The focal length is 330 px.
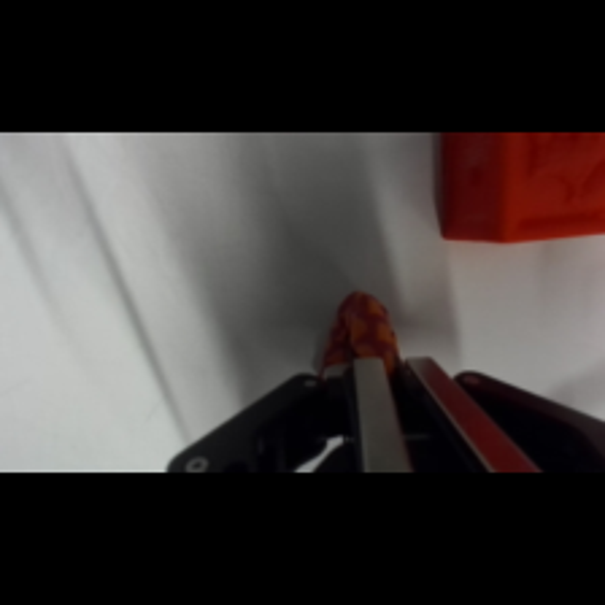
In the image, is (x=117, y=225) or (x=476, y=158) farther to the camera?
(x=117, y=225)

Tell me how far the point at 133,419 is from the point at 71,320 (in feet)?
0.219

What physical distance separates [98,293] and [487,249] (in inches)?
8.26

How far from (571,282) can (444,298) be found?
0.232 feet

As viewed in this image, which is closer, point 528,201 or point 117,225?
point 528,201

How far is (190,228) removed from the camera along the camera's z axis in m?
0.169

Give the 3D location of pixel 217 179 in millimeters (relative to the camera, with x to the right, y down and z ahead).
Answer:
(-43, -64, 164)

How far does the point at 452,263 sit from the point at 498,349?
5.9 centimetres

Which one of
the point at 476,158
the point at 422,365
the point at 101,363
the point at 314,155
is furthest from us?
the point at 101,363

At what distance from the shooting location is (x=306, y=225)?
170 mm

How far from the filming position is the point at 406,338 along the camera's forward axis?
0.608 ft

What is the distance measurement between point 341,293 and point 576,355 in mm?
143

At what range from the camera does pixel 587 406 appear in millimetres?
197

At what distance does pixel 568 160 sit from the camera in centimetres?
11.9

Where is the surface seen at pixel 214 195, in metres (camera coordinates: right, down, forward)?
(-0.045, -0.056, 0.166)

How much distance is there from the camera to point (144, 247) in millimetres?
170

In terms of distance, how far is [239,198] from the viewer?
6.54 inches

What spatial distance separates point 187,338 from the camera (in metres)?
0.182

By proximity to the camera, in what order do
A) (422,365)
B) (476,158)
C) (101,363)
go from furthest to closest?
(101,363)
(476,158)
(422,365)

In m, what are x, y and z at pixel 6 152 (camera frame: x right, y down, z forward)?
(-0.144, -0.075, 0.159)

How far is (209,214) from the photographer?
167 mm

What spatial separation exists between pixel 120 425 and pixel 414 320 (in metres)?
0.182
